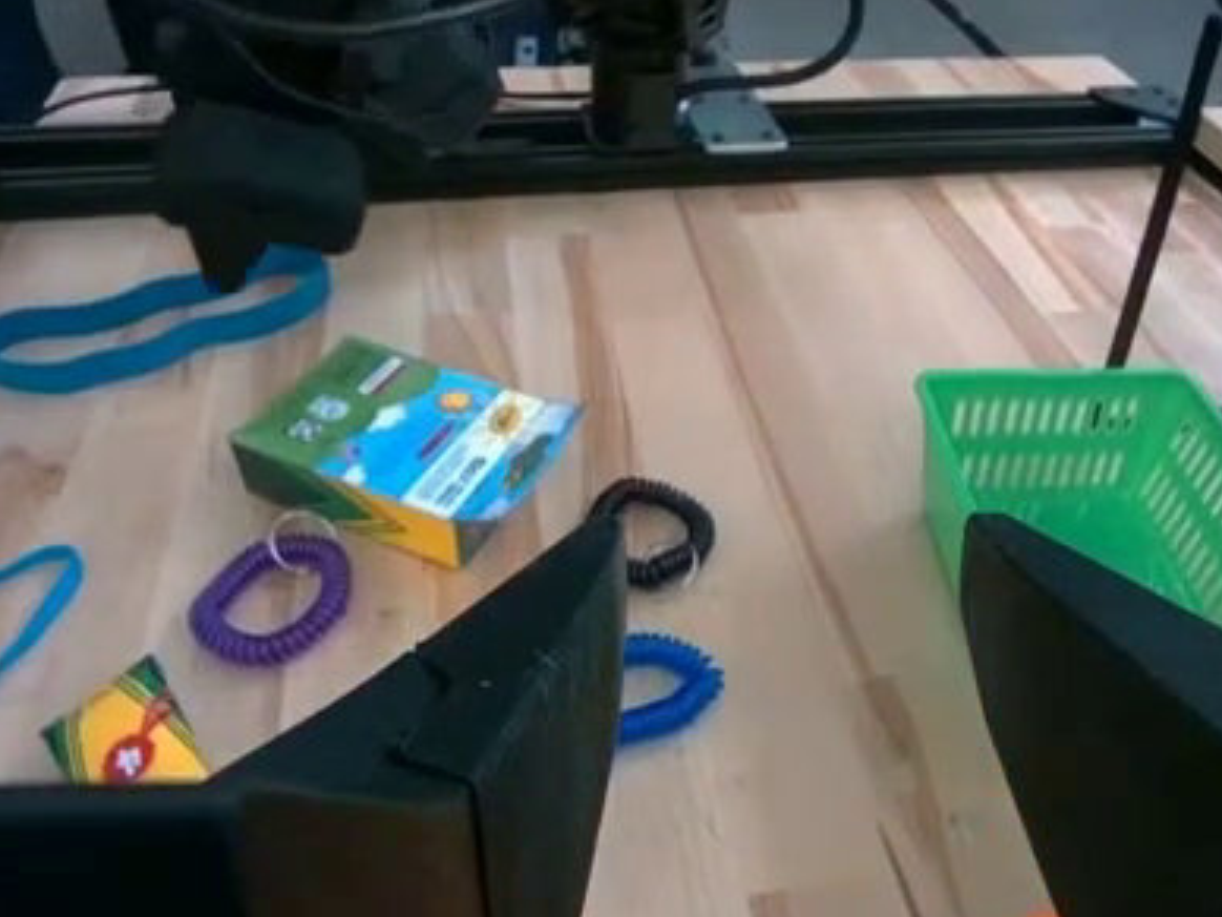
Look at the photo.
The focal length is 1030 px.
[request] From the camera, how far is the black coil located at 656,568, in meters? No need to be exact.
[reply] About 0.37 m.
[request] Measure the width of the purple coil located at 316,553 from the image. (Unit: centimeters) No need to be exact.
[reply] About 5 cm.
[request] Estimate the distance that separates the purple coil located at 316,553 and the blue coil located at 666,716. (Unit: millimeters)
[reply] About 140 mm.
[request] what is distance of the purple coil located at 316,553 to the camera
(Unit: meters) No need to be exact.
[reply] About 0.36 m.
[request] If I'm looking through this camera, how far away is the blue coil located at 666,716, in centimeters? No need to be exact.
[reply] About 32 cm.
